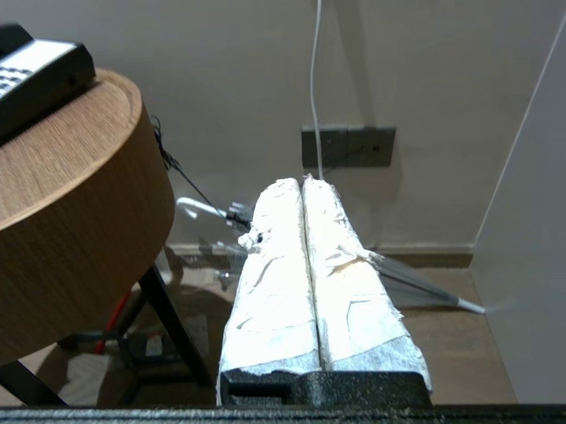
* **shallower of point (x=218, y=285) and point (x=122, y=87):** point (x=122, y=87)
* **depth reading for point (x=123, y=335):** 843 millimeters
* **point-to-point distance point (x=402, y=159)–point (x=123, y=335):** 719 millimeters
